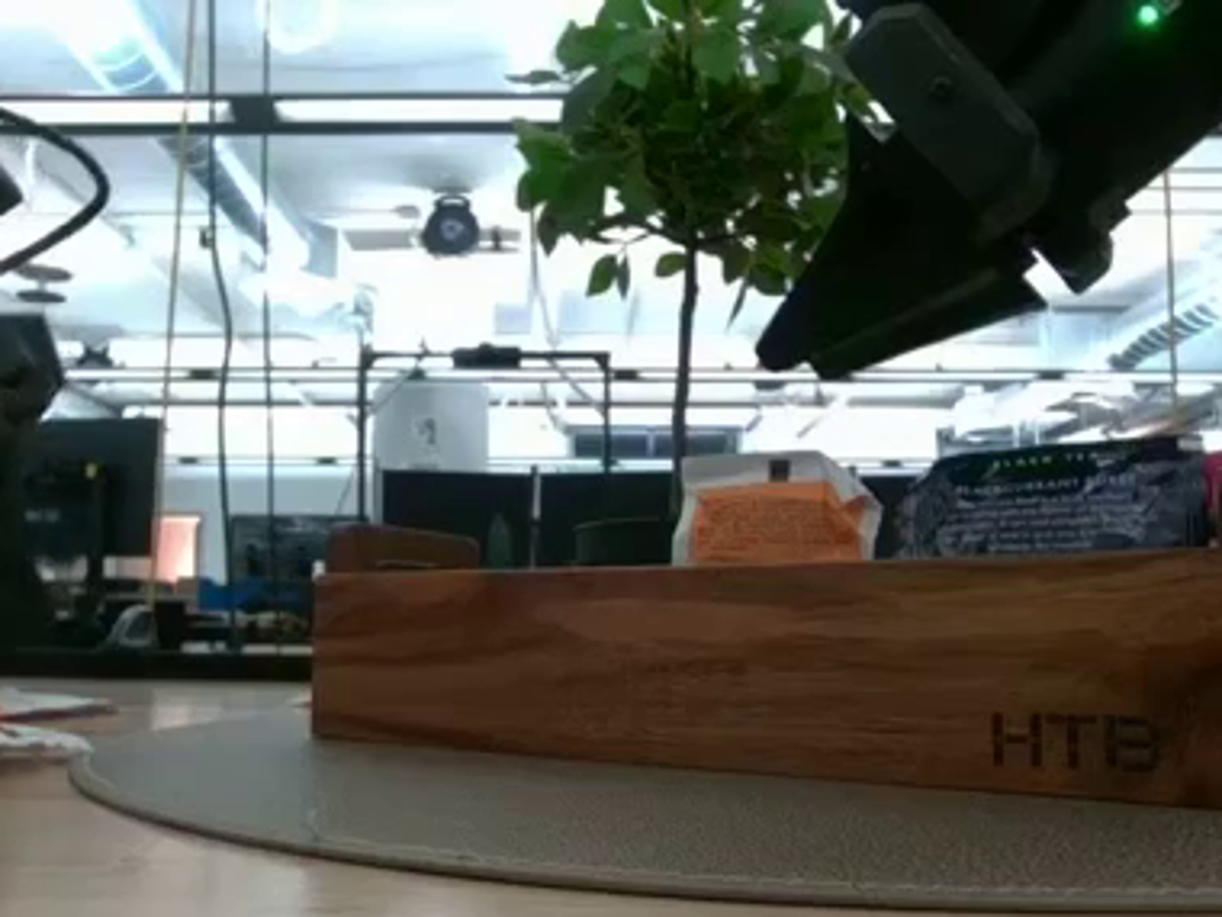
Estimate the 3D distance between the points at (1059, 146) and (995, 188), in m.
0.016
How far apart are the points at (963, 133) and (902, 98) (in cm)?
1.7
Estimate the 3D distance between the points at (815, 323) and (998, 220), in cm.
8.5
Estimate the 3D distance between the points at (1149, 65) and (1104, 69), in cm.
1.0
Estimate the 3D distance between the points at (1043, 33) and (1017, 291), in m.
0.084
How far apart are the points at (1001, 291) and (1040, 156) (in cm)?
12.6
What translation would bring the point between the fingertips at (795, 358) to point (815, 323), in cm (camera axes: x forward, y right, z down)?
-3.8, -0.3, -0.5
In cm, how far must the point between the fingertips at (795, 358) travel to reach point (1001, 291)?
7.1
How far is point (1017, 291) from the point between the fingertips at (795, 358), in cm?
7.5
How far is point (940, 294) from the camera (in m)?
0.288
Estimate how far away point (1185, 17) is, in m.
0.267
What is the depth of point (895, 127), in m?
0.245
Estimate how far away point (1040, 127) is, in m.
0.231
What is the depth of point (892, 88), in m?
0.244
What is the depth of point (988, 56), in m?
0.236
